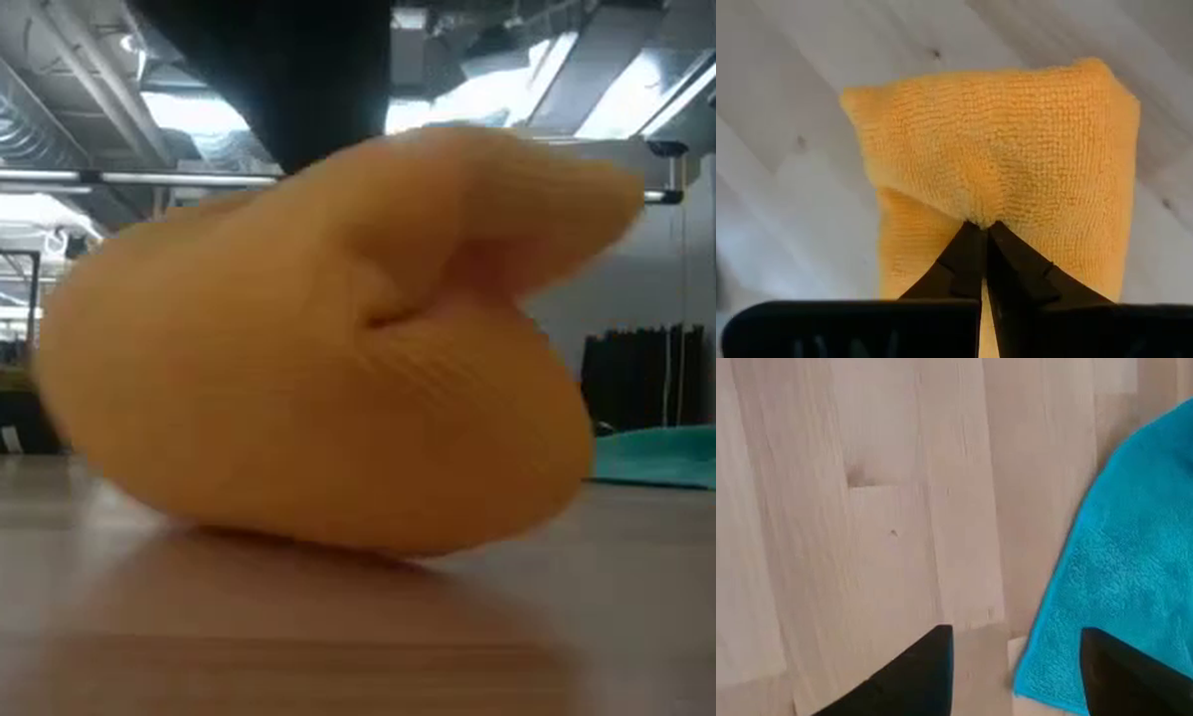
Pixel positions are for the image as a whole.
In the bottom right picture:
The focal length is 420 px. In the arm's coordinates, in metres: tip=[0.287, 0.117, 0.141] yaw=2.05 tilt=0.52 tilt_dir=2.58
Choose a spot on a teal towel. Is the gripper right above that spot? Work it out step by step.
Teal towel: at (1168, 561)
Spot straight below the gripper: (889, 580)
Offset right in the image ≈ 0.242 m
Offset up in the image ≈ 0.004 m
Image right, in the arm's axes = (cos(yaw), sin(yaw)) = (cos(2.05), sin(2.05)) = (-0.461, 0.887)
Image up, in the arm's axes = (-sin(yaw), cos(yaw)) = (-0.887, -0.461)
Move = offset right × image right + offset up × image up = 0.242 × (-0.461, 0.887) + 0.004 × (-0.887, -0.461) = (-0.115, 0.213) m
Target = tip + move = (0.287, 0.117) + (-0.115, 0.213) = (0.172, 0.330) m
Length of the move = √((-0.115)² + 0.213²) = 0.242 m
Lined up (within 0.02 m)? 0.242 ≥ 0.02, so no
